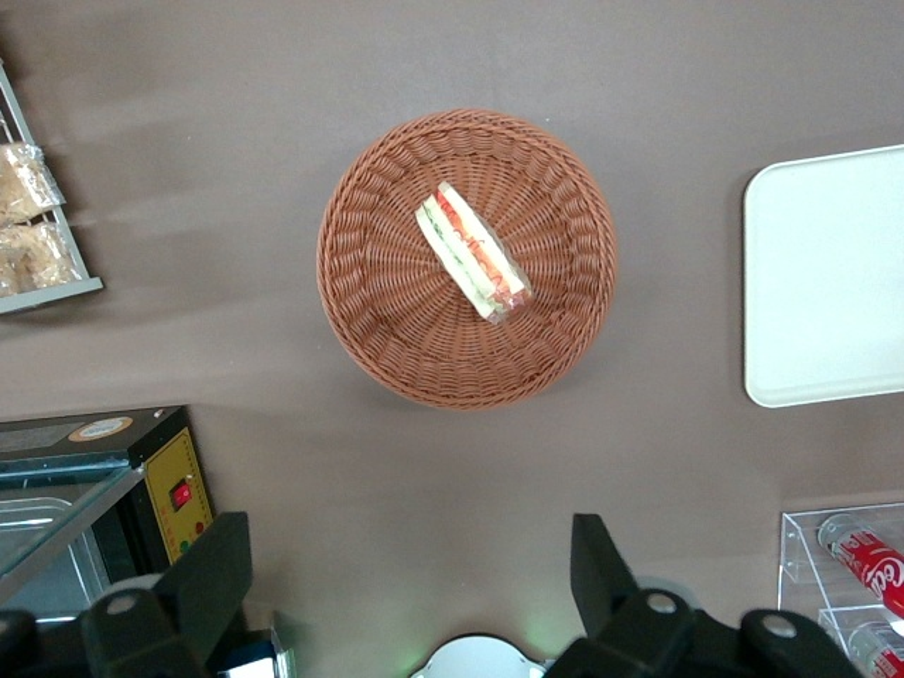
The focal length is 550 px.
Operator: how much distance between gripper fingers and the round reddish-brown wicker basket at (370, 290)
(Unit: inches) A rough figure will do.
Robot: 18 inches.
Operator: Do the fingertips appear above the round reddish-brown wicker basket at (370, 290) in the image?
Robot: No.
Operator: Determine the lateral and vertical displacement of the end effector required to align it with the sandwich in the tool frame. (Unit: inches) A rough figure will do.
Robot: 1 inch right and 3 inches up.
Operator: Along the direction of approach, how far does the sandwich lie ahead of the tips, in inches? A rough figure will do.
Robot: 14 inches.
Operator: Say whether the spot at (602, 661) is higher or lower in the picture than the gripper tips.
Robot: The spot at (602, 661) is lower in the picture.
